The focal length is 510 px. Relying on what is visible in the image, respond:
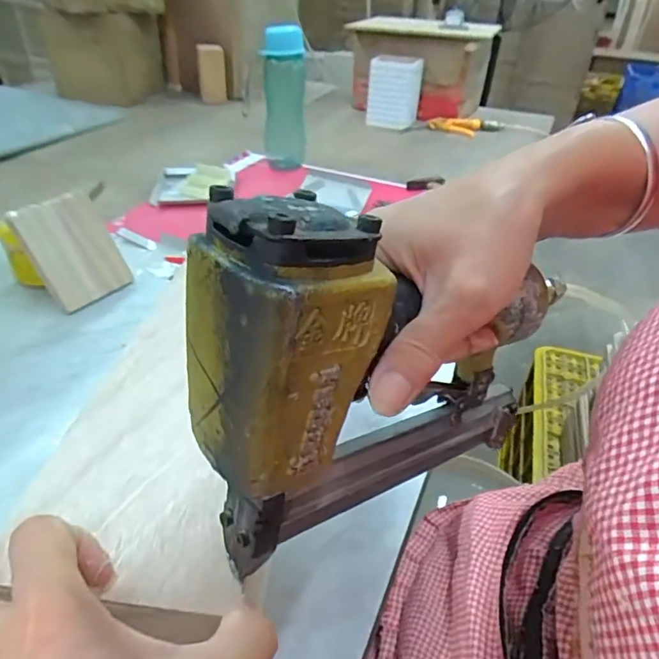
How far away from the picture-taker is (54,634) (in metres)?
0.171

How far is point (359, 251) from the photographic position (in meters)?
0.166

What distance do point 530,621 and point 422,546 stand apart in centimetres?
15.5

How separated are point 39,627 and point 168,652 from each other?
0.147ft

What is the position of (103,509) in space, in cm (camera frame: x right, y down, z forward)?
(-11.7, 9.3, 26.3)

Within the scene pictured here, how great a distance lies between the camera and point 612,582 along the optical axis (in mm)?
158

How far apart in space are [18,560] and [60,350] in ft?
1.133

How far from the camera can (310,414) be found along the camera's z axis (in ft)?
0.583

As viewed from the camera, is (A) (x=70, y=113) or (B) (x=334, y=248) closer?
(B) (x=334, y=248)

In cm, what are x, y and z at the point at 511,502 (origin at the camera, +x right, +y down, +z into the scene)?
(13.7, 13.1, 38.4)

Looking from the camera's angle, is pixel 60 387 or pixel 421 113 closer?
pixel 60 387

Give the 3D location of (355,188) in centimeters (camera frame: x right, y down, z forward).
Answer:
(4.5, -24.4, 88.0)

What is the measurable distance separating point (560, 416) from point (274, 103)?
0.856m

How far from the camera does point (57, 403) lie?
447mm

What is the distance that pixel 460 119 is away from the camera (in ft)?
4.224

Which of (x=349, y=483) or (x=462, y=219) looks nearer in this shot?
(x=462, y=219)

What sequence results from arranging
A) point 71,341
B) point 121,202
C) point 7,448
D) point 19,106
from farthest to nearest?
point 19,106 → point 121,202 → point 71,341 → point 7,448

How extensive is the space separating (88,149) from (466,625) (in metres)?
1.033

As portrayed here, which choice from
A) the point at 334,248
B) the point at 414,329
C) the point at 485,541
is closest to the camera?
the point at 334,248

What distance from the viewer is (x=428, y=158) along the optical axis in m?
1.135

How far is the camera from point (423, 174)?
1117mm

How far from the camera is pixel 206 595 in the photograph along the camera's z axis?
232 millimetres
